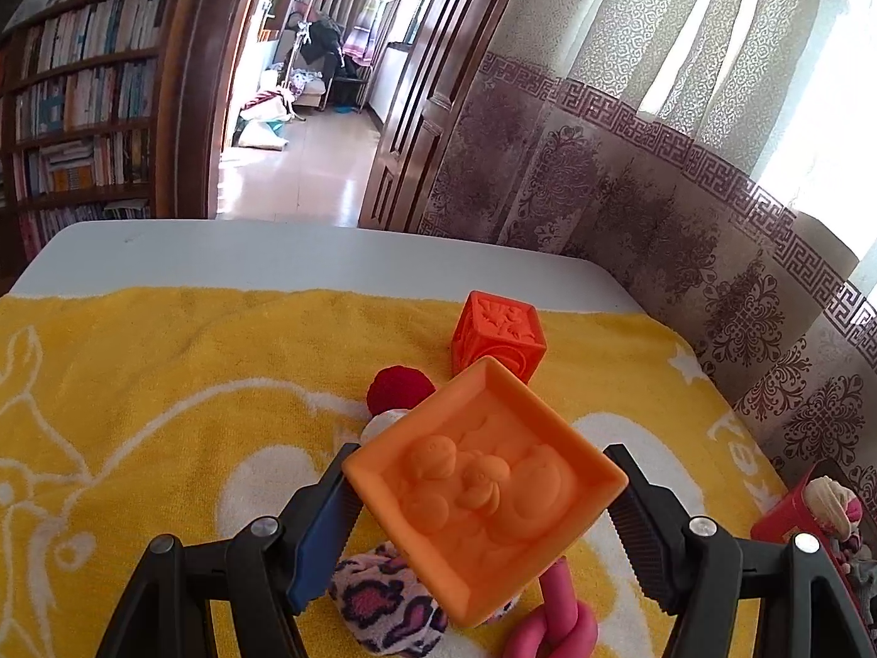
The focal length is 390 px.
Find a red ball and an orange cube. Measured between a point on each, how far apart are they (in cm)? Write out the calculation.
Red ball: pixel (398, 387), depth ≈ 21.6 cm
Orange cube: pixel (500, 332), depth ≈ 26.7 cm
Gap across the image ≈ 6.8 cm
Depth gap = 26.7 - 21.6 = 5.1 cm
Distance = √(gap across the image² + depth gap²) = √(6.8² + 5.1²) = 8.5 cm
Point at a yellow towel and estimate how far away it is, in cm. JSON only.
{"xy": [164, 382], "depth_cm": 18.2}
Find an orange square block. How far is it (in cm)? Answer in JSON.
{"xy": [485, 489], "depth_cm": 8.3}
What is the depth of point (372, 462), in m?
0.09
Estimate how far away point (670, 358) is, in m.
0.43
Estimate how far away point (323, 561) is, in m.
0.07
